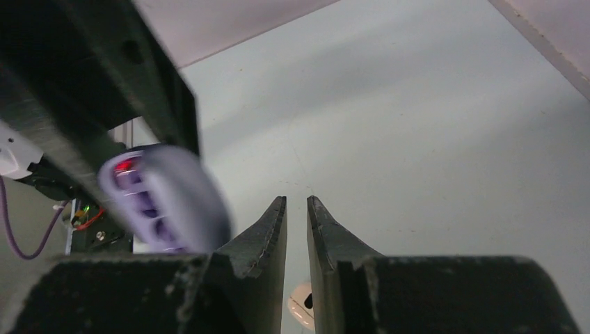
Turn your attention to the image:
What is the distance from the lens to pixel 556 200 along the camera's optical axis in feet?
1.180

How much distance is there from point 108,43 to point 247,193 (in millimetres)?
367

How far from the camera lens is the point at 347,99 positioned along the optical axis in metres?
0.500

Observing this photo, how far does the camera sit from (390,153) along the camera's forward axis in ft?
1.441

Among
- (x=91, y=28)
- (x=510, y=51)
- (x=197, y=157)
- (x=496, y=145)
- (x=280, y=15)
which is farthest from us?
(x=280, y=15)

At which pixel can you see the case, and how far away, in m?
(163,202), 0.118 m

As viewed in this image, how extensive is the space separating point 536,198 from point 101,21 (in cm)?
45.7

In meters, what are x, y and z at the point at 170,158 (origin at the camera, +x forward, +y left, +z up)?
(0.124, 0.053, 0.004)

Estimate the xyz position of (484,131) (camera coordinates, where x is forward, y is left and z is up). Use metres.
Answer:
(0.418, -0.263, 0.052)

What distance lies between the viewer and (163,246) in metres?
0.136

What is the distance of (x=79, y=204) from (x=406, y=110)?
60.0cm

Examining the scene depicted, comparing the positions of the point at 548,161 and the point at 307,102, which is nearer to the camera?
the point at 548,161

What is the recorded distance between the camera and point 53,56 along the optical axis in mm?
117

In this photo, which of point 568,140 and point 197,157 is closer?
point 197,157

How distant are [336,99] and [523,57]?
28.8 cm

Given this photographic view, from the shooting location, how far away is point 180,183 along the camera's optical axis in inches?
4.66

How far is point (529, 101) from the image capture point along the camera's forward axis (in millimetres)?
419

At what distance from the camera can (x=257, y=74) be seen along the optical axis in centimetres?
57.9
